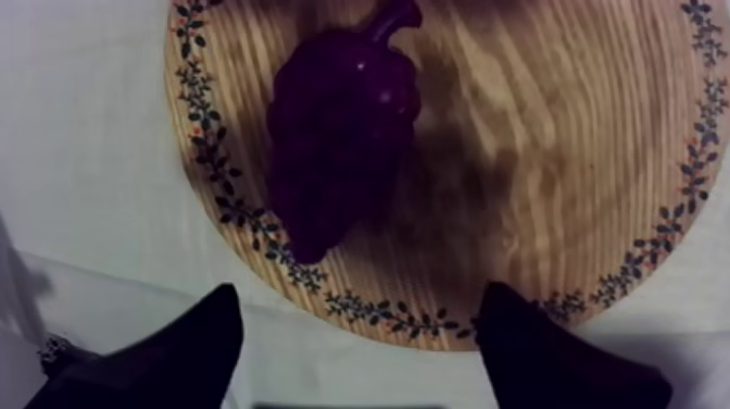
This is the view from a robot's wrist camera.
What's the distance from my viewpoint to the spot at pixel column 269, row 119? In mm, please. 176 millimetres
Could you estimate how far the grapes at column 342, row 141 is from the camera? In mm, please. 165 millimetres
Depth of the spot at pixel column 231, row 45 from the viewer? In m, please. 0.197 metres
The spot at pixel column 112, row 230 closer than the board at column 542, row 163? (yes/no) No
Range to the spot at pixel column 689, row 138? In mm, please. 178 millimetres
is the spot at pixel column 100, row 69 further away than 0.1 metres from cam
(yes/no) Yes
